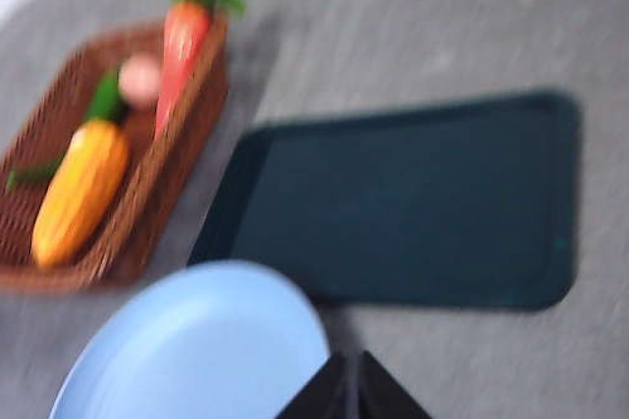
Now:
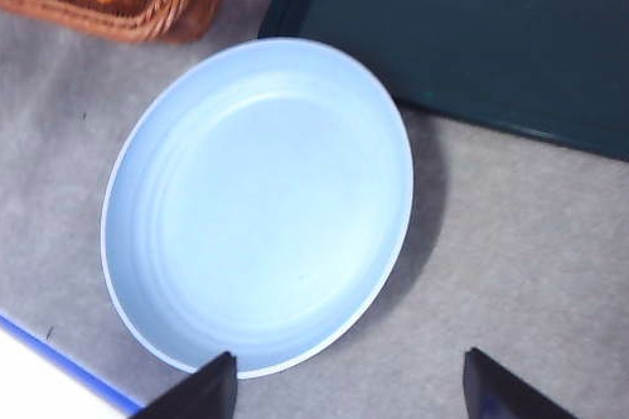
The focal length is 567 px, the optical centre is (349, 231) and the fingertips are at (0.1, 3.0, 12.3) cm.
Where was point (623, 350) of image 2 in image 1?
out of view
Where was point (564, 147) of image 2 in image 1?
[456, 308]
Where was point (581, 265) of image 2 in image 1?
[495, 410]
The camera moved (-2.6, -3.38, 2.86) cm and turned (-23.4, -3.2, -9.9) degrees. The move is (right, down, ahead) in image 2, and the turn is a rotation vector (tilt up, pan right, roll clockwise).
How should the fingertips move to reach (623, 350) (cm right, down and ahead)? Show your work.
Same point in image 1: out of view, so can't triangulate
Depth ≈ 25.6 cm
Right of the camera = (x − centre x) × depth / focal length = (623 − 349) × 25.6 / 567 = 12.4 cm
Down from the camera = (y − centre y) × depth / focal length = (350 − 231) × 25.6 / 567 = 5.4 cm
From the fingertips = (right, down, depth) − fingertips = (12.4, 5.4, 25.6) − (0.1, 3.0, 12.3) = (12.3, 2.4, 13.3) cm
Would closing now pinch that exact spot? no
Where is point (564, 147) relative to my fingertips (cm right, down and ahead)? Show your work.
Same point in image 1: (456, 308)
Lens distortion: small
With the camera's turn undone = (456, 308) rotated by (23.4, 3.2, 9.9) degrees = (497, 94)
Disparity in x = 497 − 564 = -67 px
Pixels from centre = 497 − 349 = 148 px
Depth = (focal length × move right − pixels from centre × move ahead) / disparity = (567 × (-2.6) − 148 × 2.86) / (-67) = (-1474.2 − 423.28) / (-67) = -1897.48 / (-67) = 28.3 cm
Right of the camera = (x − centre x) × depth / focal length = (564 − 349) × 28.3 / 567 = 10.7 cm
Down from the camera = (y − centre y) × depth / focal length = (147 − 231) × 28.3 / 567 = -4.2 cm
From the fingertips = (right, down, depth) − fingertips = (10.7, -4.2, 28.3) − (0.1, 3.0, 12.3) = (10.6, -7.2, 16.0) cm
Would closing now pinch that exact spot? no
